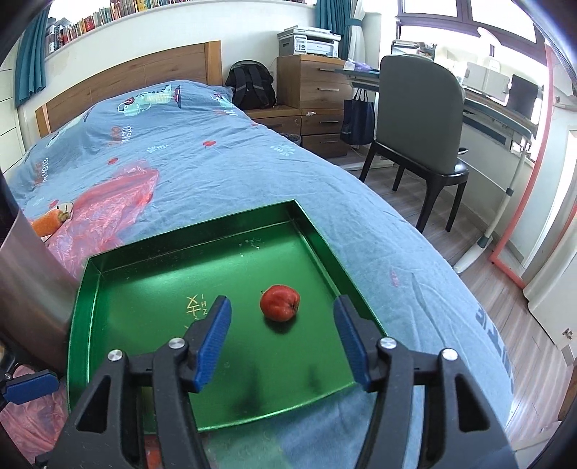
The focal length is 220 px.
Question: With pixel x increasing to the right, is the green tray located at (141,293)'s x-coordinate minus the image centre's x negative or positive? Format: JSON
Answer: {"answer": "negative"}

Question: Suppose a camera move to centre the green tray located at (141,293) is too small. Which side of centre will the green tray located at (141,293) still be on, right or left? Format: JSON
Answer: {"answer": "left"}

